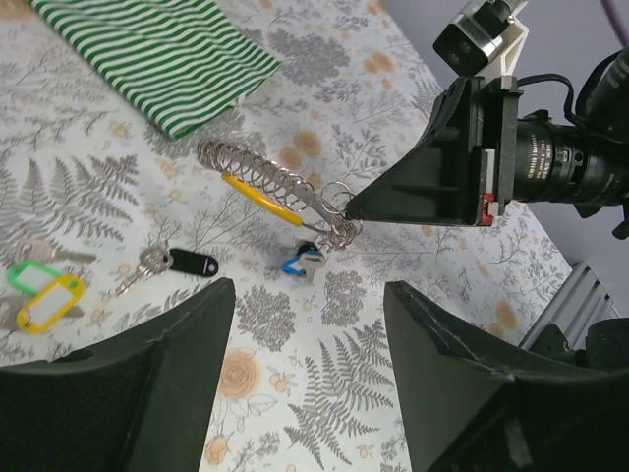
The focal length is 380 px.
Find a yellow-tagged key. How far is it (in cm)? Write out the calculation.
Position in the image: (55, 300)
Endpoints: (40, 292), (61, 316)
Span in the image = sqrt((61 - 40)**2 + (316 - 292)**2) = 32 px
Physical span ~ 2.3 cm
Depth = focal length * physical span / span in the image = 380 * 2.3 / 32 = 27.3 cm
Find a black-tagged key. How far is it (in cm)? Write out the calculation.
Position in the image: (191, 263)
Endpoints: (173, 259), (218, 269)
Span in the image = sqrt((218 - 173)**2 + (269 - 259)**2) = 46 px
Physical span ~ 4.0 cm
Depth = focal length * physical span / span in the image = 380 * 4.0 / 46 = 33.0 cm
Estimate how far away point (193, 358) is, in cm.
10.1
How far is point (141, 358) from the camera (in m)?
0.074
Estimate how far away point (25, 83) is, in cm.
33.8
